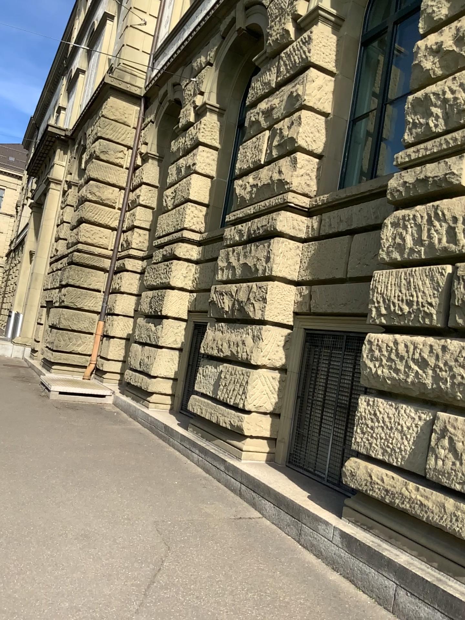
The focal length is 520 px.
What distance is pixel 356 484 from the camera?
391 cm

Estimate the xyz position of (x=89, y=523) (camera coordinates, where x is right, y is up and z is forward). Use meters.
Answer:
(-1.07, -1.65, 3.88)

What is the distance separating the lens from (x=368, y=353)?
408cm

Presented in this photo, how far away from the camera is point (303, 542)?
158 inches

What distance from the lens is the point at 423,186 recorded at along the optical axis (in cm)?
400

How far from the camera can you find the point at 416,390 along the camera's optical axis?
3652 mm

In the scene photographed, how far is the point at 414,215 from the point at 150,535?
311cm

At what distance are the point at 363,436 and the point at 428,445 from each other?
2.07 feet

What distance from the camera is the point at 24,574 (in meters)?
3.09

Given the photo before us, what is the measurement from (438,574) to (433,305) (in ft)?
5.65

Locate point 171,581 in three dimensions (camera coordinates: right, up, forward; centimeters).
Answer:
(-38, -175, 324)

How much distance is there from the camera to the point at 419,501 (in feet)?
11.1

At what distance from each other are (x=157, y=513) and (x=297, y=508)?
1.18 metres

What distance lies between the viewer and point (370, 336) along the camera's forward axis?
13.3ft

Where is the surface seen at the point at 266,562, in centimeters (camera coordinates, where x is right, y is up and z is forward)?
(25, -187, 372)

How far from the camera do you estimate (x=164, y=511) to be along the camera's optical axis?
430cm
